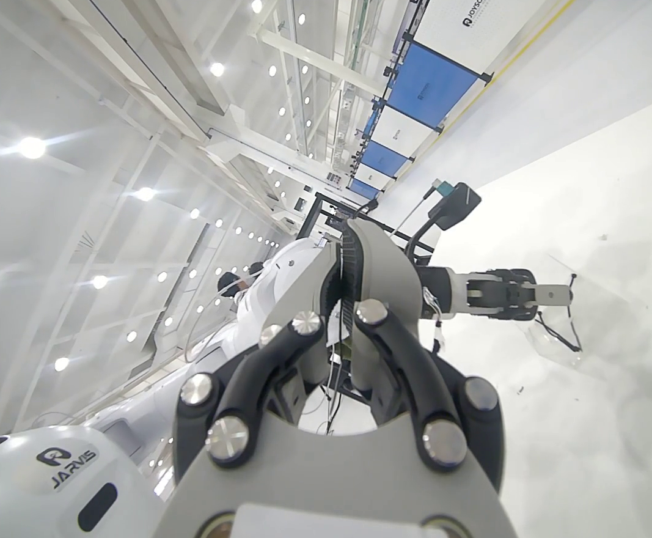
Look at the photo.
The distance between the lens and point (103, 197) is 3.31 m.
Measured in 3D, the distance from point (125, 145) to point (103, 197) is 0.67 m.
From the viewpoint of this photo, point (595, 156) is 0.38 m away.
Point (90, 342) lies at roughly 4.23 m from the camera.
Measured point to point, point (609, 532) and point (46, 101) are 3.77 m apart.
